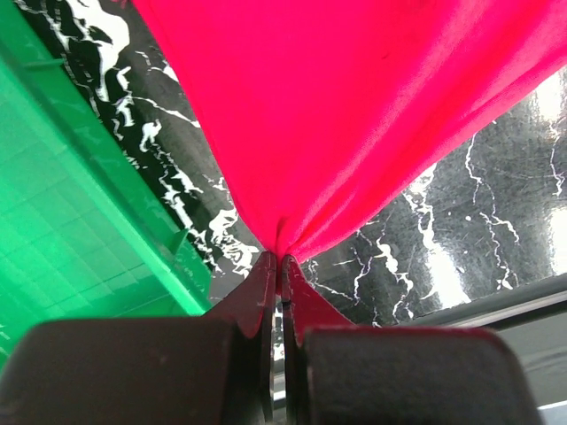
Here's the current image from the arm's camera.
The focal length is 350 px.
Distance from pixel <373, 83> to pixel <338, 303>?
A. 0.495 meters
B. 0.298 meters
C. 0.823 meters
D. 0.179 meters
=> D
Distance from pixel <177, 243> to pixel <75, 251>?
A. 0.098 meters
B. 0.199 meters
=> A
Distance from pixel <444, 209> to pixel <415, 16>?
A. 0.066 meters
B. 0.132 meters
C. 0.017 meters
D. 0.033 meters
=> B
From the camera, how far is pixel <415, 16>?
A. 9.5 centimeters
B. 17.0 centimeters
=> B
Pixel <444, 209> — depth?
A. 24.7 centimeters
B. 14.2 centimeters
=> A
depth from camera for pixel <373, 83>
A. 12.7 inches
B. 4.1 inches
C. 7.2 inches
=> C
